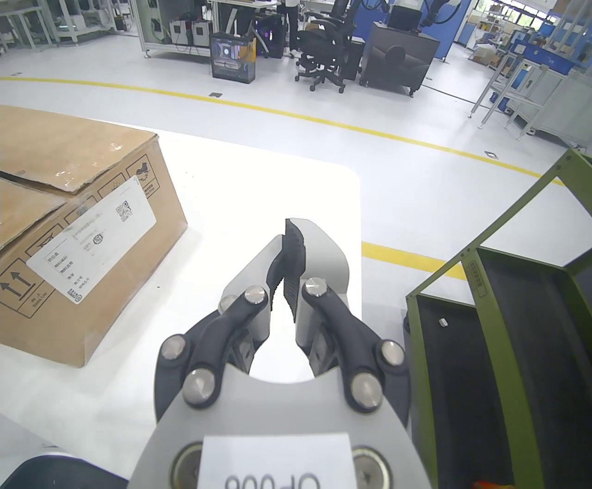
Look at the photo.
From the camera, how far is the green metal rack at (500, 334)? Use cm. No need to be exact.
50 cm
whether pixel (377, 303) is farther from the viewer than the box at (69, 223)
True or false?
True
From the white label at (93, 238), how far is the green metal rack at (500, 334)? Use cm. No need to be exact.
80 cm
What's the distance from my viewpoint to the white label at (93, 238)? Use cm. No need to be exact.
22 cm
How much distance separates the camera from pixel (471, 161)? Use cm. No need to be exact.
201 cm
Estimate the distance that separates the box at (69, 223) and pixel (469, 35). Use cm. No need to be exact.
853 cm
